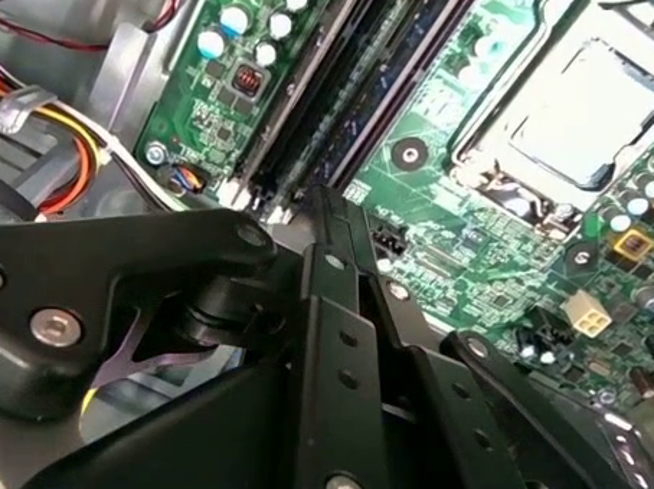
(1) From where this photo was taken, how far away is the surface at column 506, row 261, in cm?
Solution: 21.2
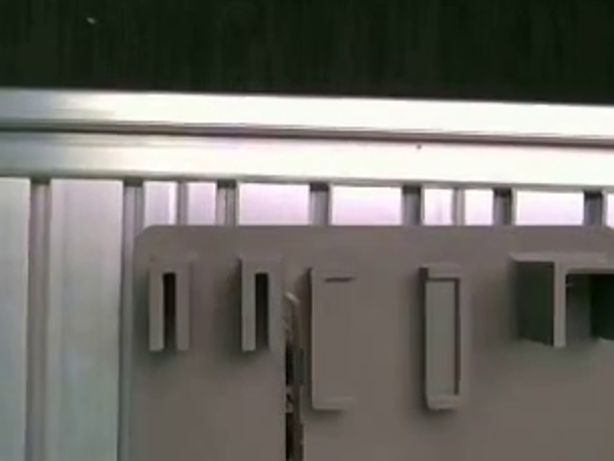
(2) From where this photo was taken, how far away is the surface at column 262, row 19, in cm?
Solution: 117.7
